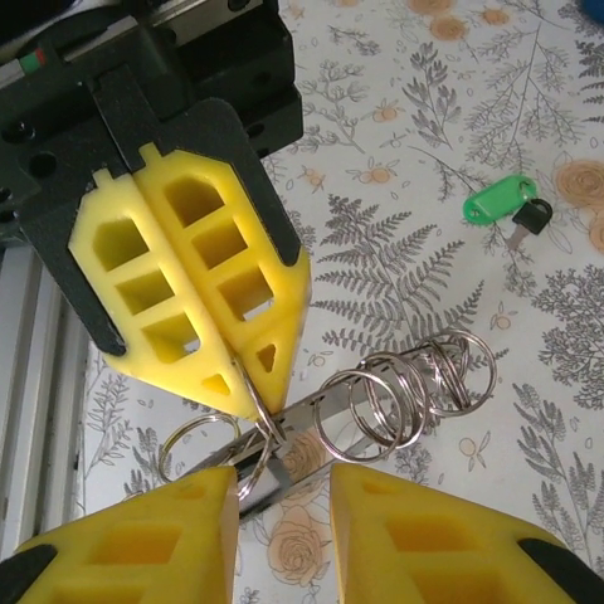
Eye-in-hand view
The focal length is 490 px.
To get the green tag at (502, 198) closer to the gripper, should someone slide it right or left in the camera image?
left
Assuming x increases rightward, does the green tag at (502, 198) have a larger x-coordinate than the image's centre pixel?
yes
